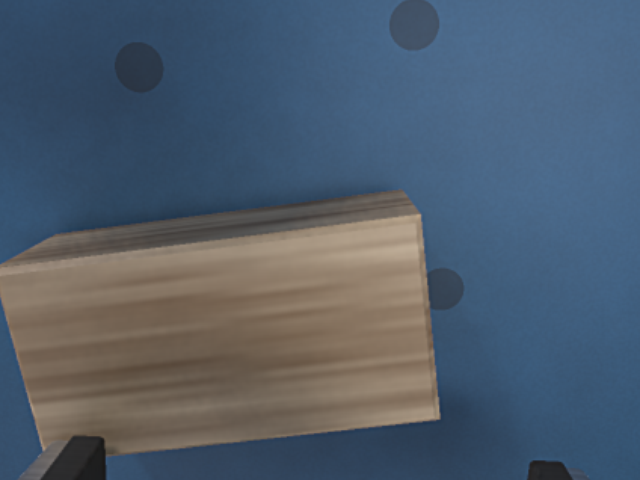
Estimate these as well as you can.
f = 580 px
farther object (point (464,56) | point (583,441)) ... point (583,441)
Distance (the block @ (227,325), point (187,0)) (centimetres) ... 6
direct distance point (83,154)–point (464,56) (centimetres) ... 8
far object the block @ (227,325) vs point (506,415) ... point (506,415)
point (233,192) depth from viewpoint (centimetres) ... 12
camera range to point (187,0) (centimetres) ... 11
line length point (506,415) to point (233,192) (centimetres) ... 8
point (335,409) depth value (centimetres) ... 11
